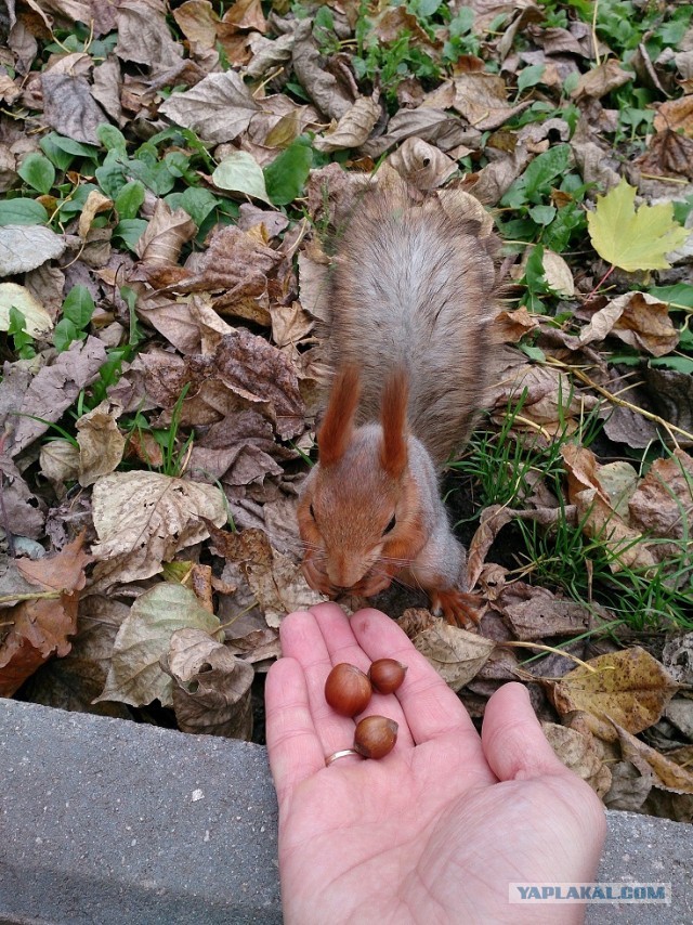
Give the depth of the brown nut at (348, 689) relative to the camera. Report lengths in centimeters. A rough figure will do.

47

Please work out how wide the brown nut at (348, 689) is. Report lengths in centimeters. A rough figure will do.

2

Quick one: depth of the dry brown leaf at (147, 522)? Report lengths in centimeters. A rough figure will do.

55

